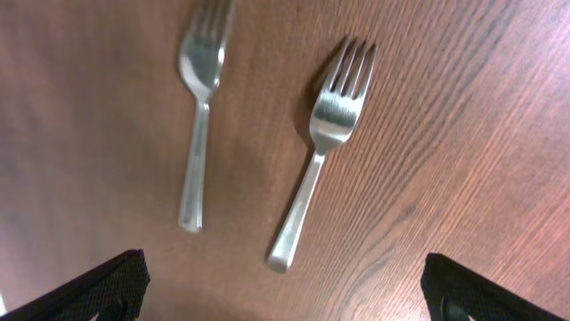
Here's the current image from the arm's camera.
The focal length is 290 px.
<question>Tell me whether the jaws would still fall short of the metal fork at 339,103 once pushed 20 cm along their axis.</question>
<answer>no</answer>
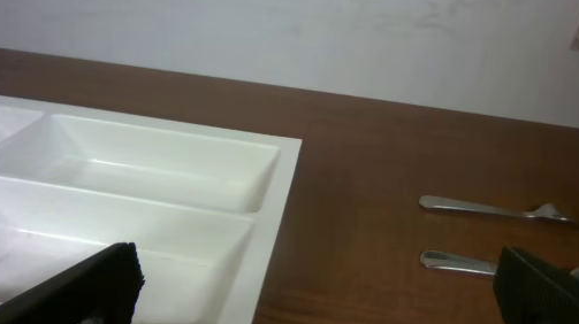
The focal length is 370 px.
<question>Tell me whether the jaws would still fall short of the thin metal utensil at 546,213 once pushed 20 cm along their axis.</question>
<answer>yes</answer>
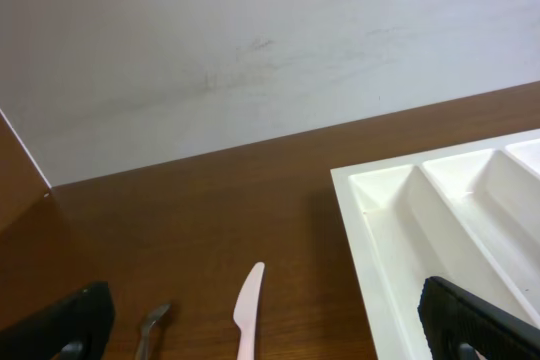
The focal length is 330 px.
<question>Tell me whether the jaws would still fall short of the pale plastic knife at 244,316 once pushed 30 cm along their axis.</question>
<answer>no</answer>
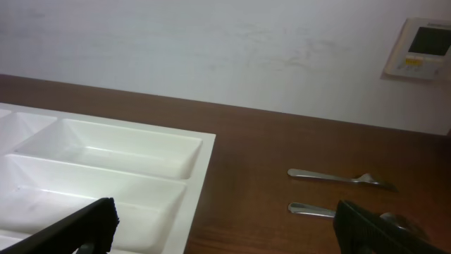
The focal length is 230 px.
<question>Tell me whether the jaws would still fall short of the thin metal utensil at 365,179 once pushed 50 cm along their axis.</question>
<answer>no</answer>
